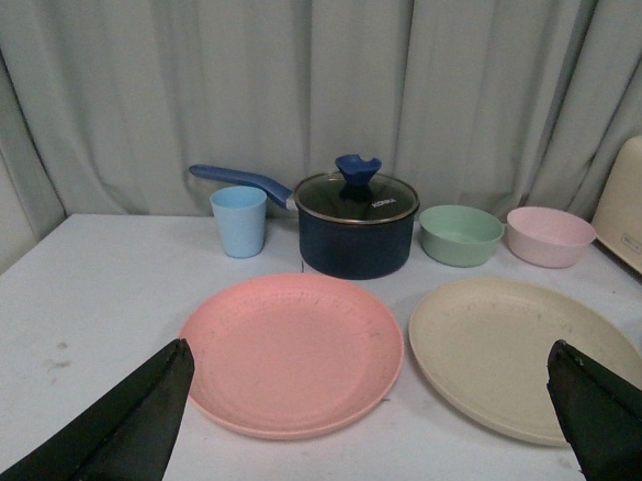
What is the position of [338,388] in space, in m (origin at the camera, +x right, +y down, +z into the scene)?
(0.017, 0.141, 0.414)

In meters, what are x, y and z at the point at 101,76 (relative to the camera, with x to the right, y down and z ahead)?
(-0.298, -0.223, 0.597)

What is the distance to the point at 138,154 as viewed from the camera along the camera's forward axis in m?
0.65

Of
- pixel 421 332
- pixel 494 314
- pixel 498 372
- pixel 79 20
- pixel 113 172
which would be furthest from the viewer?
pixel 113 172

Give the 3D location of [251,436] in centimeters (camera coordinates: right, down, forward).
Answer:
(-6.0, 16.9, 37.3)

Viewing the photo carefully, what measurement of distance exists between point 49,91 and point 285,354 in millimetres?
484

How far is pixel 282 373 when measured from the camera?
1.411 ft

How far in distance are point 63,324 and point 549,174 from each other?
687 millimetres

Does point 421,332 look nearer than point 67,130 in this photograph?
Yes

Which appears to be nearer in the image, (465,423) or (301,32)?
(465,423)

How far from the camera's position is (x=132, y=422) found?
7.4 cm

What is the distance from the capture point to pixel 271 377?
42.5 centimetres

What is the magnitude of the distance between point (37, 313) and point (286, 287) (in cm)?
29.9

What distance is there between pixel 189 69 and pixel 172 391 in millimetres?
588

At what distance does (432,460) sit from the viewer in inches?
13.93

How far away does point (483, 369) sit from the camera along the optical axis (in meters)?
0.43

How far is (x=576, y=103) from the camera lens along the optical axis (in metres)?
0.59

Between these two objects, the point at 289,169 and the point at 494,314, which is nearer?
the point at 494,314

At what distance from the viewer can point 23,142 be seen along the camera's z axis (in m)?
0.63

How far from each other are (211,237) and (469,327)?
0.40 m

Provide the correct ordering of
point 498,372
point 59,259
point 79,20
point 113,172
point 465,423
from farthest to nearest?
point 113,172
point 59,259
point 79,20
point 498,372
point 465,423

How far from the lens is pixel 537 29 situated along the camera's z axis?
0.55 m

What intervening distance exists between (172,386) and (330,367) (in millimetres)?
366
